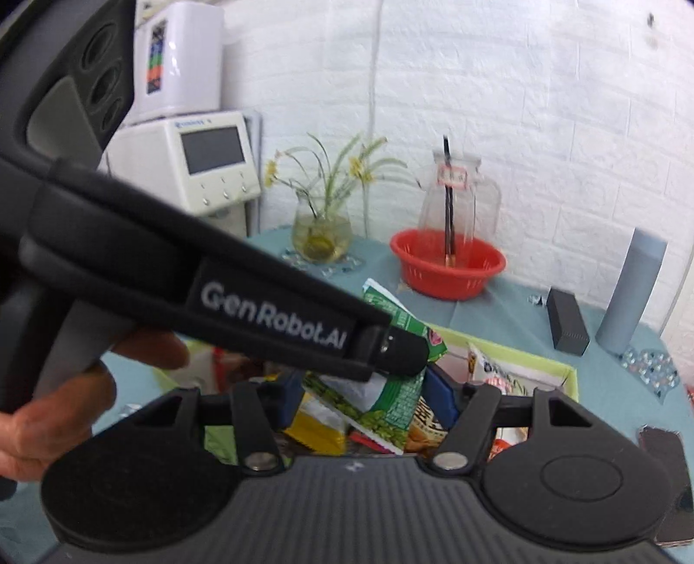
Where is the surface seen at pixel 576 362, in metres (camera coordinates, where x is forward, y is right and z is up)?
(0.353, 0.291, -0.099)

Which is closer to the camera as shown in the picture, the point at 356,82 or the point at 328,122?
the point at 356,82

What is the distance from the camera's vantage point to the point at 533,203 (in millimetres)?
485

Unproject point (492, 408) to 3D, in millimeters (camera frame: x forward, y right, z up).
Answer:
(77, 36, -32)

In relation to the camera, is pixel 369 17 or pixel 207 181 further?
pixel 207 181

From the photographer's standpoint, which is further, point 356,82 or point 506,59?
point 356,82

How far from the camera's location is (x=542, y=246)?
50.6 centimetres

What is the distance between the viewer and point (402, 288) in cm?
50.5

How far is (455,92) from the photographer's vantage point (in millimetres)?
470

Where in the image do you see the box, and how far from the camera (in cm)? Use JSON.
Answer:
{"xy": [542, 360], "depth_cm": 22.3}

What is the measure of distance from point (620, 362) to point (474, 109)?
0.469 meters

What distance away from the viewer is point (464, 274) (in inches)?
16.65

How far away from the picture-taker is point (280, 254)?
0.589m

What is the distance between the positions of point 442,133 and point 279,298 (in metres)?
0.550

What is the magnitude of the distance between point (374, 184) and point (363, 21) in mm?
351

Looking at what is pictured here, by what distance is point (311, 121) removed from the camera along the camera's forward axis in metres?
0.623

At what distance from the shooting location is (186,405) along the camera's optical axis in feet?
0.239

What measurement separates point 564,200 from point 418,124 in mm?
291
